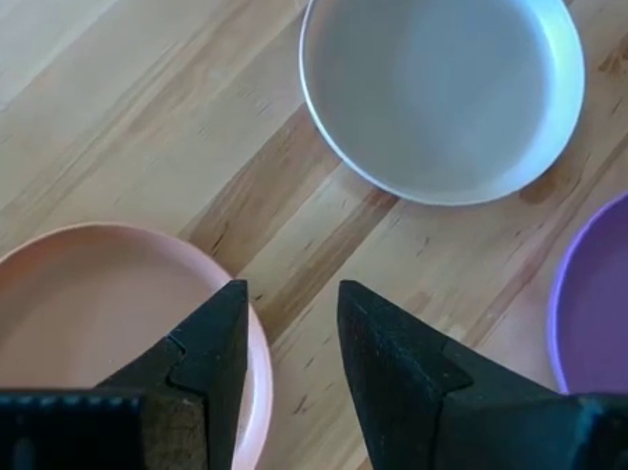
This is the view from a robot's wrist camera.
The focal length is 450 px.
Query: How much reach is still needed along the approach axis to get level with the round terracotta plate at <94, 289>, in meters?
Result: 0.144 meters
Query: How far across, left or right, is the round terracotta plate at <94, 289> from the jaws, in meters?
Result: 0.108 meters to the left
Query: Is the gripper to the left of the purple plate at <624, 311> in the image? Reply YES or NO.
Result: YES
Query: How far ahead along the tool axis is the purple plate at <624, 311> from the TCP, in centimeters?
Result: 15.9 centimeters
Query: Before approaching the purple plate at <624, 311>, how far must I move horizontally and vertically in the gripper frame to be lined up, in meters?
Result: 0.229 meters to the right, then 0.099 meters down
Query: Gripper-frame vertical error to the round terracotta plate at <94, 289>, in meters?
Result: 0.075 meters down
